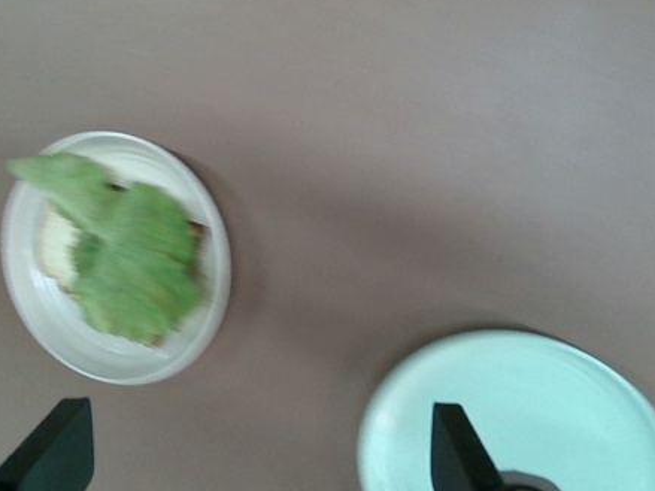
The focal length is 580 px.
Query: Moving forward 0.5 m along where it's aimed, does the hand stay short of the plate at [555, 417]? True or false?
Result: False.
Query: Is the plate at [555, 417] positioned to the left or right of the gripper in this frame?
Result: Right.
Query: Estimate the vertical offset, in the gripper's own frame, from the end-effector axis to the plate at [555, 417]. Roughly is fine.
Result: Down 0.11 m.
